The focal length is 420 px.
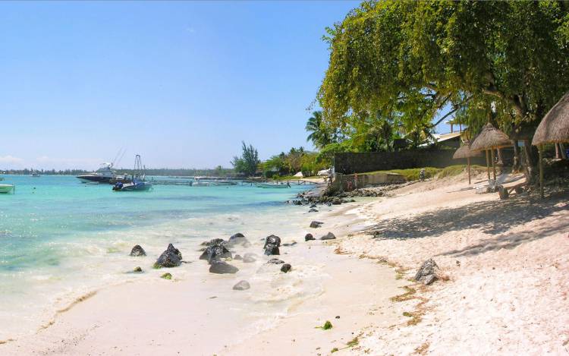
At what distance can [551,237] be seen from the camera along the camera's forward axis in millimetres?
7645

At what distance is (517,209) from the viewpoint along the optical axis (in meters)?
11.1

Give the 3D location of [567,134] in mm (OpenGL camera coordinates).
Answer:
(6561, 1004, -9641)

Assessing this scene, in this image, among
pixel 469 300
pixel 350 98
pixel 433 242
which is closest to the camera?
pixel 469 300

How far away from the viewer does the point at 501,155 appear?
29.2m

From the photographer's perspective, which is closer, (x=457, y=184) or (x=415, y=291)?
(x=415, y=291)

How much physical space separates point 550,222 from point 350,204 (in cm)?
1722

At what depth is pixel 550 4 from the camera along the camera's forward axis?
11.4 metres

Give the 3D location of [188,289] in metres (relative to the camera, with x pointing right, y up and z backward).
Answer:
(-1.93, -2.24, -8.34)

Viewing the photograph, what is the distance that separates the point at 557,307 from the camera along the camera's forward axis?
4.43 m

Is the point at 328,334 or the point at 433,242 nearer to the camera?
the point at 328,334

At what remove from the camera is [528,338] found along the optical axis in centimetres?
390

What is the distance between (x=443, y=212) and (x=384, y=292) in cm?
817

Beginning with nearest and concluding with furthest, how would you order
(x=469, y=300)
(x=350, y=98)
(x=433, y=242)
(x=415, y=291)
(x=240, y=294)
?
(x=469, y=300) → (x=415, y=291) → (x=240, y=294) → (x=433, y=242) → (x=350, y=98)

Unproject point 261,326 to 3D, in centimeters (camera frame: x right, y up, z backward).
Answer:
(-34, -215, -602)

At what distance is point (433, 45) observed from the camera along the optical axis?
10703 millimetres

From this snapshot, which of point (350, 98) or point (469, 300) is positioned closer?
point (469, 300)

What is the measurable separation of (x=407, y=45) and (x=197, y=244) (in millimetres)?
9265

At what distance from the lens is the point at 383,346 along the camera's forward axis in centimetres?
443

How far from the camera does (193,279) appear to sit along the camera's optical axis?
916cm

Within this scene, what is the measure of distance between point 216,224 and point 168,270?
10.8 metres

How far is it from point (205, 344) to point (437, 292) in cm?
337

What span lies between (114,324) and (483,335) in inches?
207
